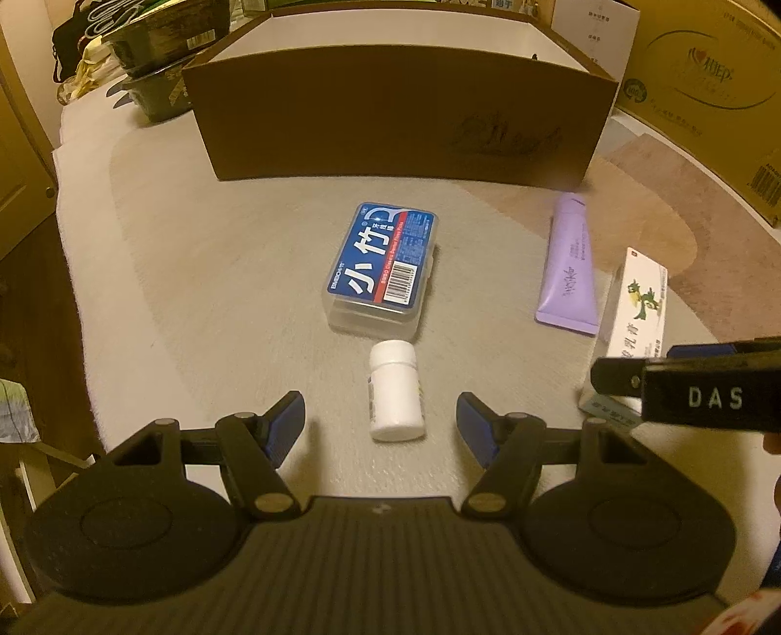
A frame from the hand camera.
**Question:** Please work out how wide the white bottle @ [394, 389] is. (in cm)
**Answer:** It measures about 2.4 centimetres.

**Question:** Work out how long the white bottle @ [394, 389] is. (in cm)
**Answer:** Maybe 5.0 centimetres.

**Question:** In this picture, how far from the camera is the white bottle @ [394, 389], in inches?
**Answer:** Close to 6.6 inches.

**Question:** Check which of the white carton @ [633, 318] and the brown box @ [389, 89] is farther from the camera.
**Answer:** the brown box

